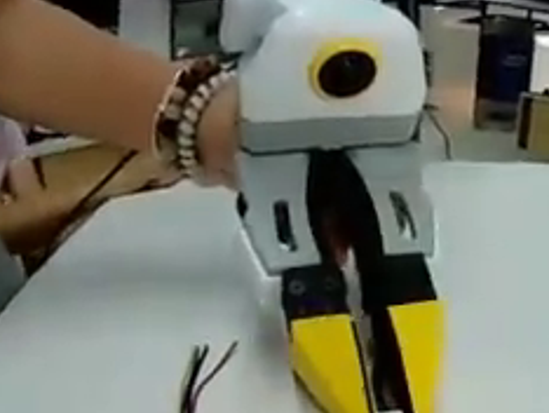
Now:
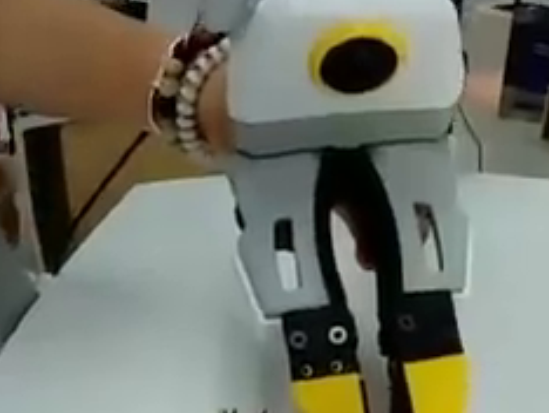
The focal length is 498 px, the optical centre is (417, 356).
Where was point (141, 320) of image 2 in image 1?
[122, 288]
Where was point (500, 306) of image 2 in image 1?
[467, 255]
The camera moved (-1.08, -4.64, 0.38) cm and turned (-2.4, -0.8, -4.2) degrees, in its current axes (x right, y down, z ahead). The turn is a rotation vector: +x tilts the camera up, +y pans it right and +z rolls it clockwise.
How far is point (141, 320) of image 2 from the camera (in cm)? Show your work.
Same point in image 1: (122, 288)
Lens distortion: too large to triangulate
Depth by eye ≈ 27.0 cm
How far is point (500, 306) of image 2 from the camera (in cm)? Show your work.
Same point in image 1: (467, 255)
Lens distortion: small
Corrected for the turn = (467, 255) rotated by (2.4, 0.8, 4.2) degrees = (483, 237)
Parallax in y = 237 − 306 = -69 px
Pixels from centre = 237 − 356 = -119 px
Depth = (focal length × move down − pixels from centre × move ahead) / parallax = (498 × (-4.64) − (-119) × 0.38) / (-69) = (-2310.72 − (-45.22)) / (-69) = -2265.5 / (-69) = 32.8 cm
